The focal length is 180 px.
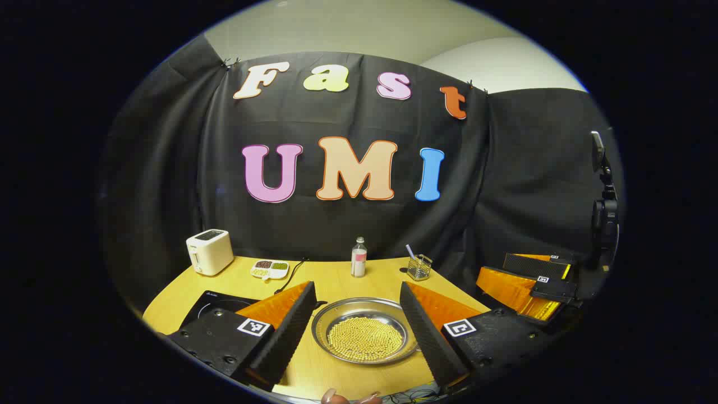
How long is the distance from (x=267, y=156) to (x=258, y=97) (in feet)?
1.230

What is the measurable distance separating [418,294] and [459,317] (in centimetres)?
4.5

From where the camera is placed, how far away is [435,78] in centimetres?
71.4

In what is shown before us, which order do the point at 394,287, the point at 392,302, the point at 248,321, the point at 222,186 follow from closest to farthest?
the point at 248,321, the point at 392,302, the point at 394,287, the point at 222,186

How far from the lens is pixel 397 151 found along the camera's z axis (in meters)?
0.765

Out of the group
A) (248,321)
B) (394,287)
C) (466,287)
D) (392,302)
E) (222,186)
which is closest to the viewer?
(248,321)

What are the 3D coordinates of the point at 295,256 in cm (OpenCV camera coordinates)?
(-30.9, 26.9, 79.6)

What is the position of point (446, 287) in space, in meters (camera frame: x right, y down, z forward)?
(0.338, 0.356, 0.575)

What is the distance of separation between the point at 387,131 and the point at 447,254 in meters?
0.835

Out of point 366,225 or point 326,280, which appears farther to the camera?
point 366,225

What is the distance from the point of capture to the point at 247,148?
2.230ft

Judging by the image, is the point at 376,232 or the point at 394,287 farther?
the point at 376,232

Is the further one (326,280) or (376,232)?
(376,232)

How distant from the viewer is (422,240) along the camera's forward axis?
2.876 ft

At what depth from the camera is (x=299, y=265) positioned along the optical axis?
2.386 ft

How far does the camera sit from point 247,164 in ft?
2.280

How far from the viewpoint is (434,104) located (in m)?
0.745

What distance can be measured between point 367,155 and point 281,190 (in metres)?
0.411

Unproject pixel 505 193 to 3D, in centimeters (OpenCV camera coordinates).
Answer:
(71.8, -7.6, 67.2)

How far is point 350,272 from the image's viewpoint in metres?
0.701

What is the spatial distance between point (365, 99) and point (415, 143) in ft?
1.126

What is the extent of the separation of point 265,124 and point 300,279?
0.783 metres

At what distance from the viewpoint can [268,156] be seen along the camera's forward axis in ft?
2.312
